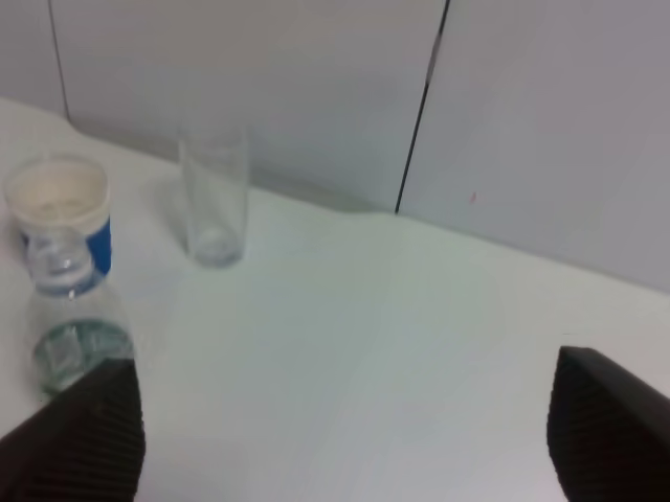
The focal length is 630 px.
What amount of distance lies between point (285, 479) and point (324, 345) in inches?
4.96

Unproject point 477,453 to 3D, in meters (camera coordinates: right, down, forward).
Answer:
(0.107, 0.146, 0.466)

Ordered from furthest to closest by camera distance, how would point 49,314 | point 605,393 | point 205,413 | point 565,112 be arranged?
point 565,112 > point 205,413 > point 49,314 > point 605,393

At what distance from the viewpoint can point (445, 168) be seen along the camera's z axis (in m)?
0.622

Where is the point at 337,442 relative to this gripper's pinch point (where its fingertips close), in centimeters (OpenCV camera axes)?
(-0.1, 10.5, 33.6)

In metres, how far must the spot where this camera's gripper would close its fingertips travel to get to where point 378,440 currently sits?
0.359

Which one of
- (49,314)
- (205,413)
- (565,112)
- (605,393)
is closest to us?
(605,393)

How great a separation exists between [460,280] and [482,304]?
0.115ft

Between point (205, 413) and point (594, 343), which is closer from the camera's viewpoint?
point (205, 413)

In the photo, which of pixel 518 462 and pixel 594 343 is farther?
pixel 594 343

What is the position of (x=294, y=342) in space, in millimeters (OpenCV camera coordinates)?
(-31, 73, 525)

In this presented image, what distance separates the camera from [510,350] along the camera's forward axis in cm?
55.2

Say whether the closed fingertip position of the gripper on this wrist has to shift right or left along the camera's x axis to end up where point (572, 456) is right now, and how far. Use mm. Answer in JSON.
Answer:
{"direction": "right", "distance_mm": 38}

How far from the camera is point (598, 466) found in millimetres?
104

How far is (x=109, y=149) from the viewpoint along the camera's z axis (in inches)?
27.86

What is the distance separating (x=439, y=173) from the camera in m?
0.628

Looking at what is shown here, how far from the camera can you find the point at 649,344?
58.4 cm

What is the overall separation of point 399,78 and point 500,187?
0.146 metres

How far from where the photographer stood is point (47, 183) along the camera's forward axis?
51.7cm

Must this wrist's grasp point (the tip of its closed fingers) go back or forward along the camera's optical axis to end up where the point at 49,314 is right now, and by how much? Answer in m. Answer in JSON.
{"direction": "forward", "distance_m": 0.232}

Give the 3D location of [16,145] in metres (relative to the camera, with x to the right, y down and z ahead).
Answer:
(-0.341, -0.118, 0.687)

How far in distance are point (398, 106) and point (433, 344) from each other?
0.223m

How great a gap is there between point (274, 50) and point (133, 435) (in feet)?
1.752

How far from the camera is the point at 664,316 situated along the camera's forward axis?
2.025 feet

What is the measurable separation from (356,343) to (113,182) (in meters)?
0.317

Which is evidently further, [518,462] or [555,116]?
[555,116]

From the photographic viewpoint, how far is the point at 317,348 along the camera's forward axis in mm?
522
